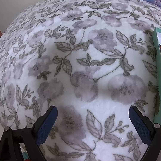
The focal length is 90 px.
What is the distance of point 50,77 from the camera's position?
0.194 metres

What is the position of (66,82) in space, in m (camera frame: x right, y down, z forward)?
(-0.028, 0.004, 0.181)

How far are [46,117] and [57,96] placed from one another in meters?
0.091

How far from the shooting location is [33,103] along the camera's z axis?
0.610ft

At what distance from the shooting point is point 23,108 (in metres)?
0.189

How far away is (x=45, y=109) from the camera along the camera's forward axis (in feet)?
0.572

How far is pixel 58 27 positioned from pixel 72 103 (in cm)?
22.5

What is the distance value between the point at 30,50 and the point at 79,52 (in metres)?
0.166

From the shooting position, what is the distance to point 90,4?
0.260 metres

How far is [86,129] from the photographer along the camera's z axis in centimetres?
14.5

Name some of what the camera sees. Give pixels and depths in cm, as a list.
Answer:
- tray (159, 64): 12.7 cm

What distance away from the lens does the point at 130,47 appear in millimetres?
172

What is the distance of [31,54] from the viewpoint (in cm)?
23.4

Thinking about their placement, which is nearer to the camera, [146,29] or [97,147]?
[97,147]

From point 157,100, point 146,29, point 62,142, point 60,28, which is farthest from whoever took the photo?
point 60,28

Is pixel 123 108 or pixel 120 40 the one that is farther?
pixel 120 40

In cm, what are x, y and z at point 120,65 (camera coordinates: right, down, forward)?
(7.8, -3.0, 16.6)

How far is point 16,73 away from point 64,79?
0.171 meters
